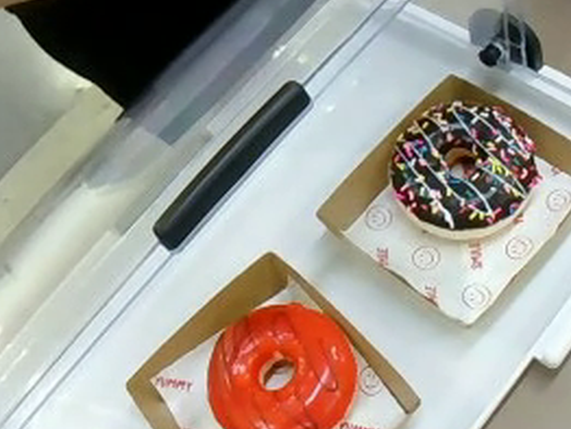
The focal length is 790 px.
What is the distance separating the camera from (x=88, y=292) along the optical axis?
0.35 metres

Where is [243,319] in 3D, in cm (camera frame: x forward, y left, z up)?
(48.3, 2.7, -6.4)

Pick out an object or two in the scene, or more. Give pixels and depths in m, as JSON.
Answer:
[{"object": "sprinkled chocolate donut", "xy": [469, 168], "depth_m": 0.489}, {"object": "red donut", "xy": [280, 373], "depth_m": 0.473}]

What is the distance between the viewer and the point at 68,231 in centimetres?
37.3

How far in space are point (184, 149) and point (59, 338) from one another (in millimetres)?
105

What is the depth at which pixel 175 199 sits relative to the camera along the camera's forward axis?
0.34 metres

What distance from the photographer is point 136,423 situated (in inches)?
19.84

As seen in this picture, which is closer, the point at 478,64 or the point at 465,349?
the point at 465,349

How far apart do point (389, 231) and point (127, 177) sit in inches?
7.72

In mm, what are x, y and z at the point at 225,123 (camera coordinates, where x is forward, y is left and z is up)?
(363, 28, 42)

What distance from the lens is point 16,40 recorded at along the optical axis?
2.19 metres

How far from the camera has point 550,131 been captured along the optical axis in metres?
0.49

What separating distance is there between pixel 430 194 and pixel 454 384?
120 millimetres

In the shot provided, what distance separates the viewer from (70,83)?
6.667 ft

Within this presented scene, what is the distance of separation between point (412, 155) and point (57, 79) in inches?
68.48

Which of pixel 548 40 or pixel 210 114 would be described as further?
pixel 548 40

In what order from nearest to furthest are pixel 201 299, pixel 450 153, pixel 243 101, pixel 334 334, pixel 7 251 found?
1. pixel 243 101
2. pixel 7 251
3. pixel 334 334
4. pixel 450 153
5. pixel 201 299

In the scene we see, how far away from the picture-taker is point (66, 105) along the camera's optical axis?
2.00 metres
